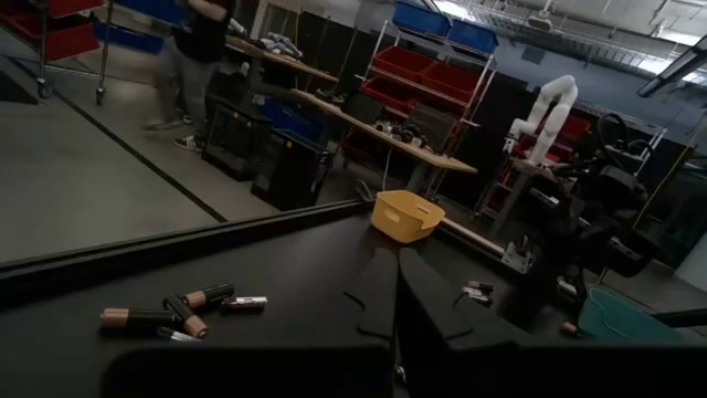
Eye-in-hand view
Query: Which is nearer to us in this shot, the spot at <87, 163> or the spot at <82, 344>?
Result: The spot at <82, 344>.
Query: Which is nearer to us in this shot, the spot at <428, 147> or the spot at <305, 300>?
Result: The spot at <305, 300>.
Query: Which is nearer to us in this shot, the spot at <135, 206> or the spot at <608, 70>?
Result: The spot at <135, 206>.
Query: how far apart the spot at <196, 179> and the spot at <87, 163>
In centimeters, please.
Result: 64 centimeters.
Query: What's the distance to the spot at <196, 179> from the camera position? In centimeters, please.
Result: 258 centimeters.
